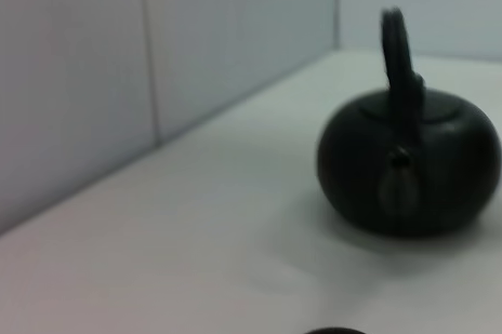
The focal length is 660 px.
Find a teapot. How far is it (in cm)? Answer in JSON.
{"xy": [410, 156], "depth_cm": 39.8}
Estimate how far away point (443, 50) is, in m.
0.91
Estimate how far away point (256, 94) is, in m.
0.78
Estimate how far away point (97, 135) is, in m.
0.56
